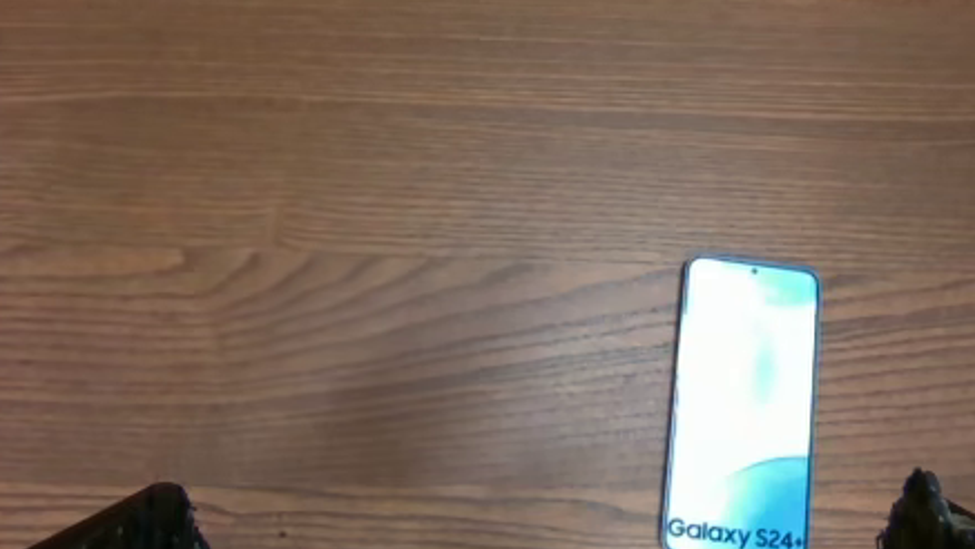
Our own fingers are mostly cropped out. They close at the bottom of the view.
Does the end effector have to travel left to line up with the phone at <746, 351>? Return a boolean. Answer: false
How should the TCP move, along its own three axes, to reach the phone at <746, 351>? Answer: 10.4 cm right / 13.9 cm down / 26.1 cm forward
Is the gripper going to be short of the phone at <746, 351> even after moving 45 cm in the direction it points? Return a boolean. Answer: false
